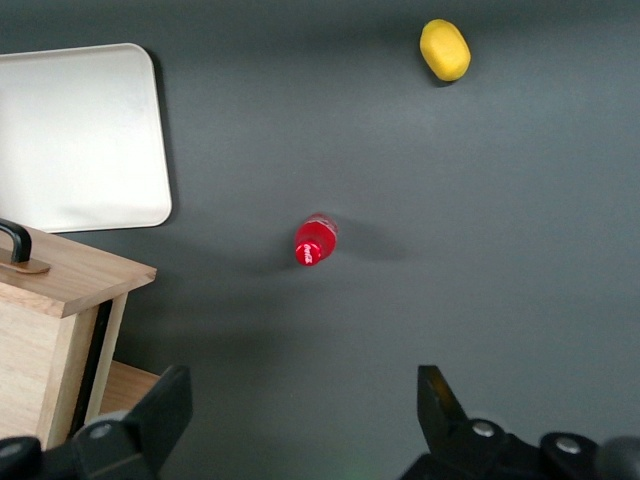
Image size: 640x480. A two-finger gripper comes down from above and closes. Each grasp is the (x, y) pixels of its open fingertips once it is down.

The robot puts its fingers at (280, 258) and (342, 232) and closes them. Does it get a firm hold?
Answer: Yes

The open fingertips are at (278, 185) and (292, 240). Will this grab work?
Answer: No

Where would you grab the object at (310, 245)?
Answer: [[291, 235], [336, 254]]

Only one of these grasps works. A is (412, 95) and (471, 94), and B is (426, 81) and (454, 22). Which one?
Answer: B

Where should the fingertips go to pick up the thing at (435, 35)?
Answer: [[413, 56], [472, 54]]

